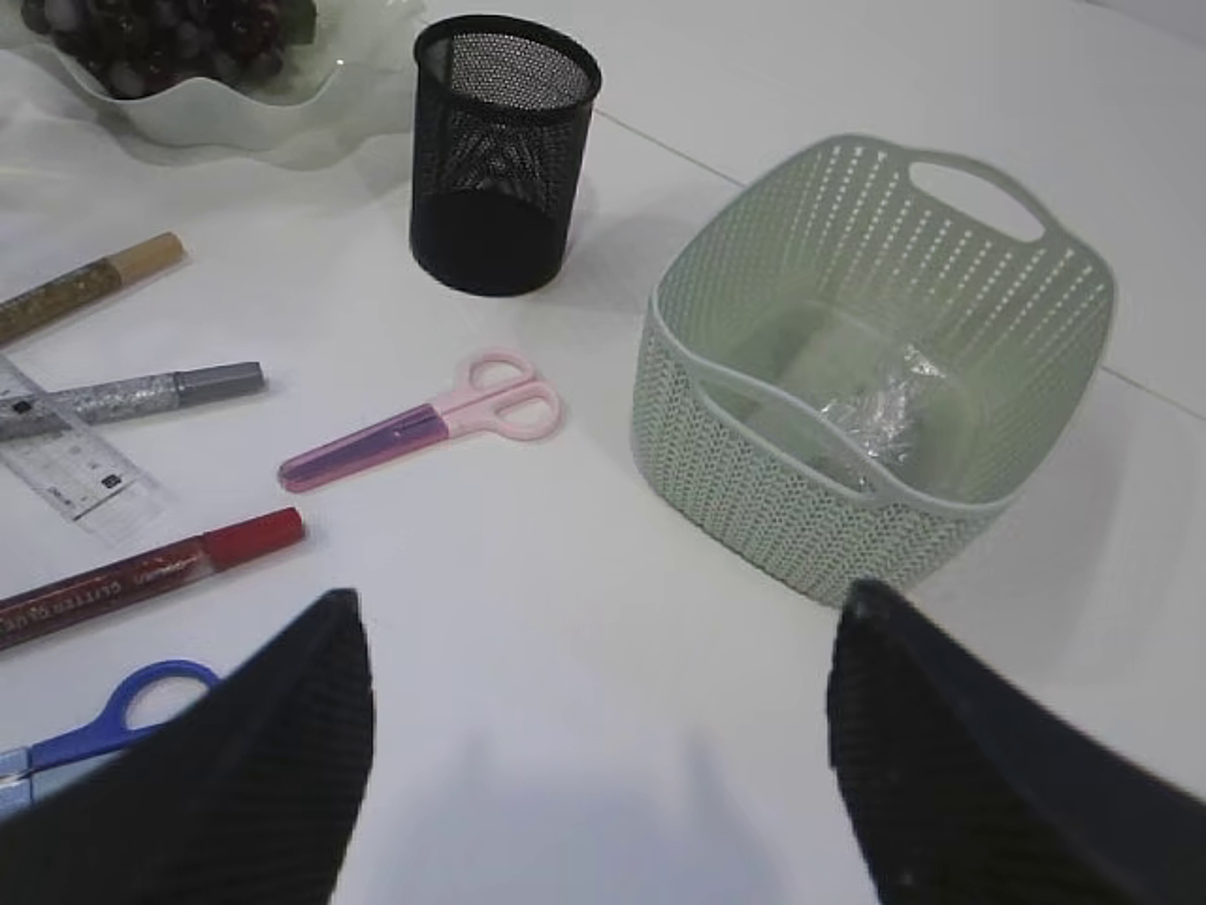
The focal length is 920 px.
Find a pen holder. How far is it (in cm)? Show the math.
Location: (500, 151)
Edge pixels: (413, 154), (582, 158)
Apparent size = sqrt((582 - 413)^2 + (158 - 154)^2) = 169 px
True size: about 7.7 cm
Distance from the camera = focal length * true size / apparent size = 920 * 7.7 / 169 = 41.9 cm
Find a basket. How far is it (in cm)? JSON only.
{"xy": [756, 451], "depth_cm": 32.2}
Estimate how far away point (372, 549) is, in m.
0.349
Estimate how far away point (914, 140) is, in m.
0.649
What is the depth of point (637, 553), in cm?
37.1
